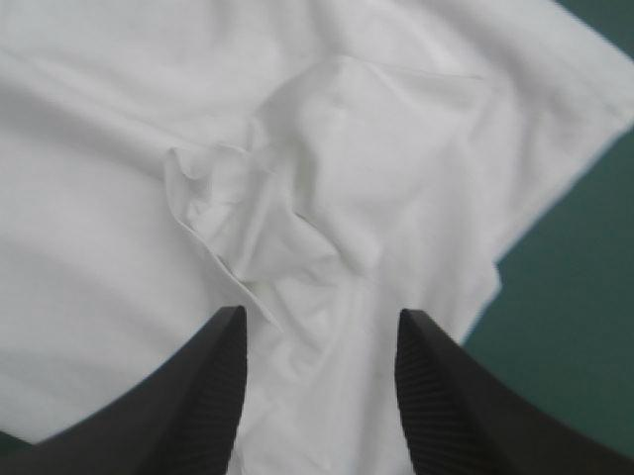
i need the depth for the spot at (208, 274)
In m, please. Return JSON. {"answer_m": 0.262}
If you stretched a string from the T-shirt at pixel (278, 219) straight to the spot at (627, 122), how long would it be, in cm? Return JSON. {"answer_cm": 17.5}
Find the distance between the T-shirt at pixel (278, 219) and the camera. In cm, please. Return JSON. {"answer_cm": 25.0}
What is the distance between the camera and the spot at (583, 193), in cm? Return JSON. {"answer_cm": 24.4}
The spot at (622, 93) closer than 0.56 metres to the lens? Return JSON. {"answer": true}
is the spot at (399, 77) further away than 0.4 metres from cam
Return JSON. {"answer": false}
